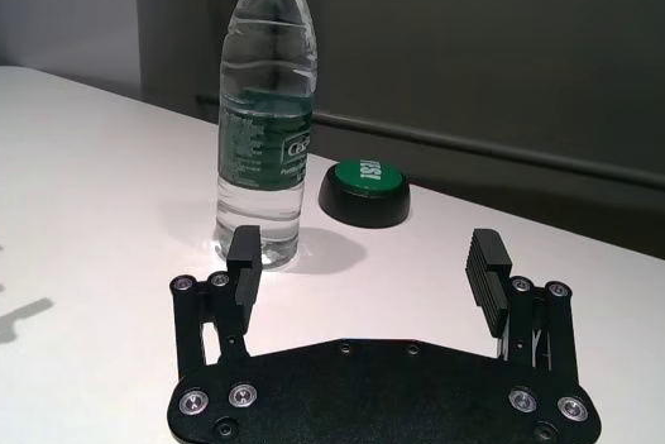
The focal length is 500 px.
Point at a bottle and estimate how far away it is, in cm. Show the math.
Position in the image: (269, 44)
Edge pixels: (220, 95), (312, 102)
Span in the image = sqrt((312 - 220)**2 + (102 - 95)**2) = 92 px
Real span ~ 5.7 cm
Depth = focal length * real span / span in the image = 500 * 5.7 / 92 = 31.0 cm
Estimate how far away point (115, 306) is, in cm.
31.0
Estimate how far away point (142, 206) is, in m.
0.42
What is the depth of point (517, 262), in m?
0.41
